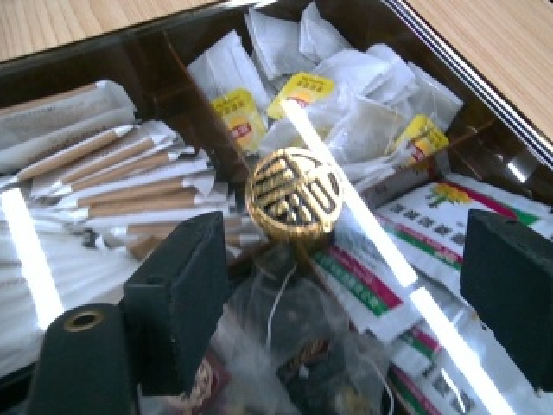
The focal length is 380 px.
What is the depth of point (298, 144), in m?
0.177
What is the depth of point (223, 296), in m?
0.096
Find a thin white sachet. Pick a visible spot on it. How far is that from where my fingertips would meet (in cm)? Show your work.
Where the fingertips would meet: pixel (341, 229), depth ≈ 11.2 cm
Thin white sachet: pixel (4, 127), depth ≈ 16.4 cm
Ahead = object depth − fingertip depth = 16.4 − 11.2 = 5.2 cm
Right of the fingertips ≈ -14.4 cm
Down from the fingertips ≈ -4.2 cm
Straight-line distance = √(ahead² + right² + down²) = √(5.2² + (-14.4)² + (-4.2)²) = 15.9 cm
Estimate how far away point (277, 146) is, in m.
0.174
